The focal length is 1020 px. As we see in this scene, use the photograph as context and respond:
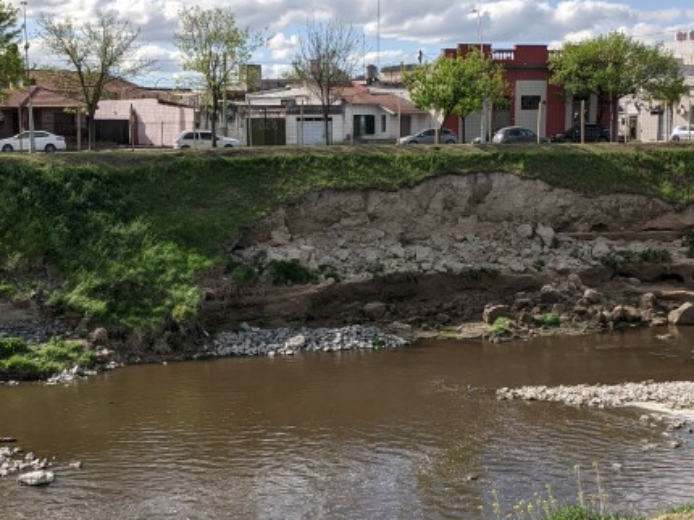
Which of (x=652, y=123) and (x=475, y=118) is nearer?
(x=475, y=118)

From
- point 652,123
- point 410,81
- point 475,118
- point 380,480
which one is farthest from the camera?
point 652,123

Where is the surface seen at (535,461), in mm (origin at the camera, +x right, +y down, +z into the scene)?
(3888, 4155, 21060)

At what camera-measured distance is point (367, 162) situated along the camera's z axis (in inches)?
1660

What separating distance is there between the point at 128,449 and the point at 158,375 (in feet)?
24.6

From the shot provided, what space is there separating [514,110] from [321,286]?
2979 centimetres

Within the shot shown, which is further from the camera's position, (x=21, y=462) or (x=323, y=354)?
(x=323, y=354)

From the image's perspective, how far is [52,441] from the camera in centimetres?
2291

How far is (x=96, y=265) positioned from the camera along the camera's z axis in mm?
34265

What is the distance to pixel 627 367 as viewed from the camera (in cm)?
3029

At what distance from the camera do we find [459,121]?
60661 mm

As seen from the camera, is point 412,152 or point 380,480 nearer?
point 380,480

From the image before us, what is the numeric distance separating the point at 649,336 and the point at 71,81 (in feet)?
93.7

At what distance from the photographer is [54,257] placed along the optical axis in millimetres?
34384

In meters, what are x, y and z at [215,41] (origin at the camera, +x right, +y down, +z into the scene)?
(-6.11, -10.13, 47.92)

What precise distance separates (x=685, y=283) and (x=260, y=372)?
60.9 ft

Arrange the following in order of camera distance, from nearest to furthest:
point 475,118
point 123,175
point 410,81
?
point 123,175, point 410,81, point 475,118

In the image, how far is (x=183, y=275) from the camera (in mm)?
34412

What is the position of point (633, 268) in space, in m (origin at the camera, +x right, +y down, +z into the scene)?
(11.09, 0.35, 39.82)

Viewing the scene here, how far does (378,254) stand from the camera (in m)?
38.3

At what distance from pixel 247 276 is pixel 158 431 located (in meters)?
12.3

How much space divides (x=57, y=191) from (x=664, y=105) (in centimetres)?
4006

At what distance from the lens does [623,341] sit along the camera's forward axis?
3422cm
